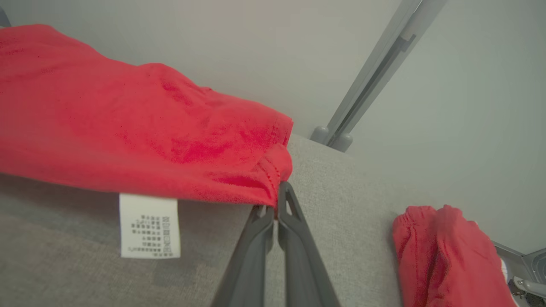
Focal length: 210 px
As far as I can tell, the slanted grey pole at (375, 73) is 18 inches from the camera.
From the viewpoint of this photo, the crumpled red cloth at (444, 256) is 6 inches away.
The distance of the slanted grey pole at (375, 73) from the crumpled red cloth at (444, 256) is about 17 inches.
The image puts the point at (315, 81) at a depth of 20 inches.
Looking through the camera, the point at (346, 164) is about 11 inches away.
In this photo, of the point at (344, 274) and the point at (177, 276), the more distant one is the point at (344, 274).
